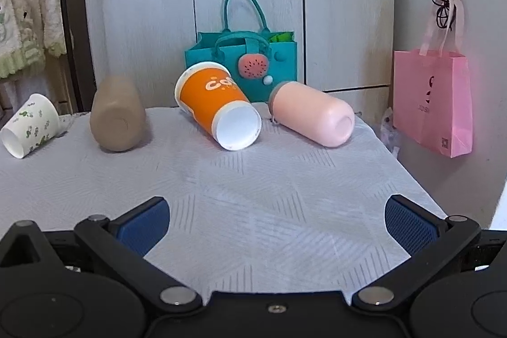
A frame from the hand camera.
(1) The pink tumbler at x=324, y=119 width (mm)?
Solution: roughly 57mm
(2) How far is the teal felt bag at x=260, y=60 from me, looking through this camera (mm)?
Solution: roughly 835mm
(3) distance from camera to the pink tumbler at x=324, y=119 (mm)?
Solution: roughly 381mm
